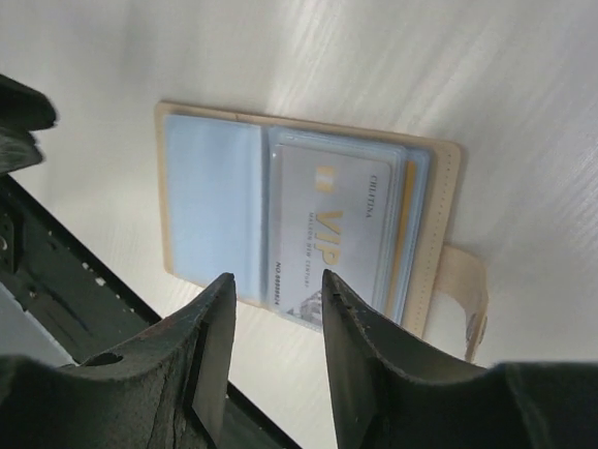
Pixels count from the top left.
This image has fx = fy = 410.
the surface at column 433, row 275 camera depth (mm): 170
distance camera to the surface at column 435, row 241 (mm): 165
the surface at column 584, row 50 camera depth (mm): 126
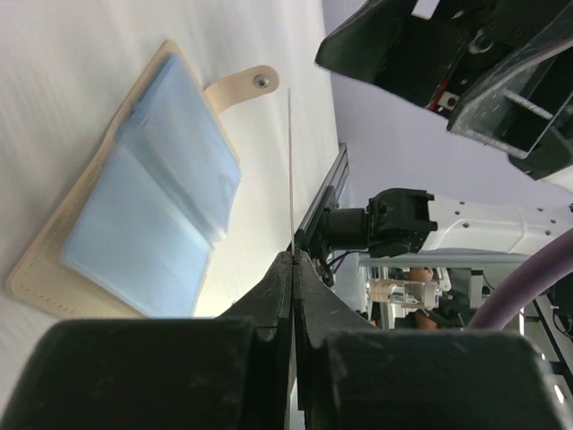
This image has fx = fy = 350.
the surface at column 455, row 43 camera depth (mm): 214
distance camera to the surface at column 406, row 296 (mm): 1021
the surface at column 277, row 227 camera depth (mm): 368
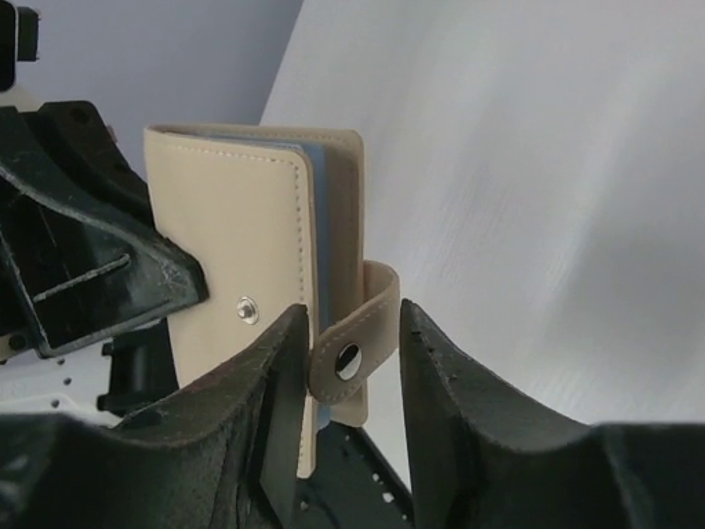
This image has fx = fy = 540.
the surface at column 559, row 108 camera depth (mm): 326
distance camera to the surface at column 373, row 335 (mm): 161
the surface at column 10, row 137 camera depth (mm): 207
